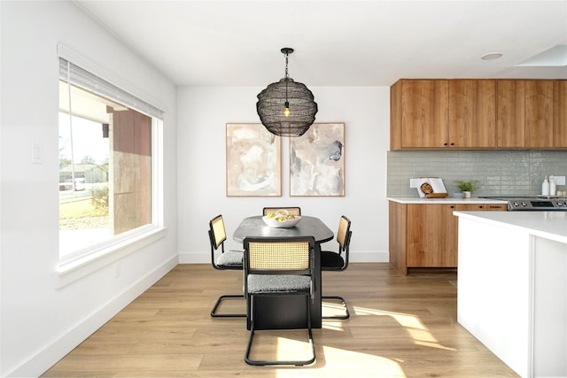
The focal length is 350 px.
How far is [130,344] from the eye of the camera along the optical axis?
2.43 metres

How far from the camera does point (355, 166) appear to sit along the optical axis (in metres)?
4.76

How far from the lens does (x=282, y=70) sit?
3.97 metres

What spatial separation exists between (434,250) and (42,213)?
3892 millimetres

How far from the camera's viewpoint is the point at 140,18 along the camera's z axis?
8.82ft

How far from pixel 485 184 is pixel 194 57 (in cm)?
407

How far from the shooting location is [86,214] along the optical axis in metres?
2.81

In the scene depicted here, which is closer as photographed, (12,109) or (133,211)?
(12,109)

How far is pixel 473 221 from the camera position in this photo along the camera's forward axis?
99.0 inches

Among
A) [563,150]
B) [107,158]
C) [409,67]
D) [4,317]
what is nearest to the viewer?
[4,317]

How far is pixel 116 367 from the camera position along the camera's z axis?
213 cm

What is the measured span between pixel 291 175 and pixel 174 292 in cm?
210

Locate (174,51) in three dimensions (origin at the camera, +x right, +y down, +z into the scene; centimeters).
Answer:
(-107, -135, 340)

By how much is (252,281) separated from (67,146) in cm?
163

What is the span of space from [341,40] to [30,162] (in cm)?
256

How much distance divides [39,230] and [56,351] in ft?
2.60

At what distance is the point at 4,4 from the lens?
1.84 meters

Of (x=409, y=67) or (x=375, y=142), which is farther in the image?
(x=375, y=142)

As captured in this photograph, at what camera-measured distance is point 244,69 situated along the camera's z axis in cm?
395

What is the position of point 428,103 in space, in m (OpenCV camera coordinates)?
(1.82, -1.08, 4.35)

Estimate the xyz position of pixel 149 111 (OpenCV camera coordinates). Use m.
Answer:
(-1.47, -0.85, 3.78)

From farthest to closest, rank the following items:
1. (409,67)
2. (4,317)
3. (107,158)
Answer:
(409,67), (107,158), (4,317)

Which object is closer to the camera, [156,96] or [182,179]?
[156,96]
